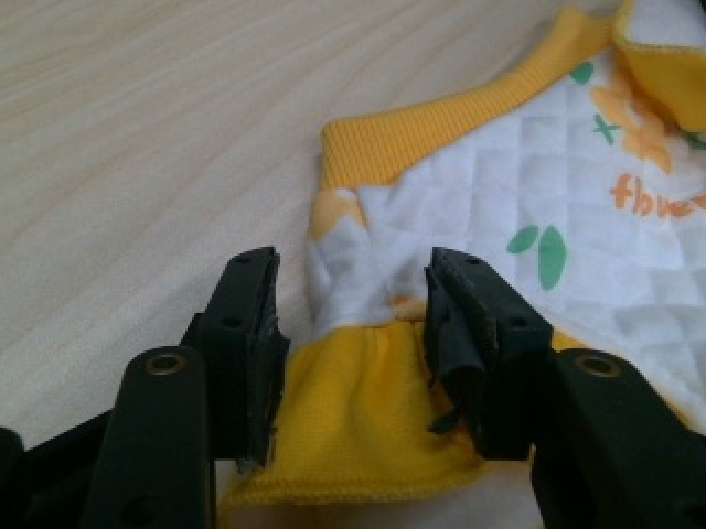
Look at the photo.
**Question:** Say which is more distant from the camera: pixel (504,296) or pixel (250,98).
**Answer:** pixel (250,98)

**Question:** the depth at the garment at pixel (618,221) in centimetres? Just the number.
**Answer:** 12.2

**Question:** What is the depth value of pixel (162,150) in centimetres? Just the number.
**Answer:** 12.8

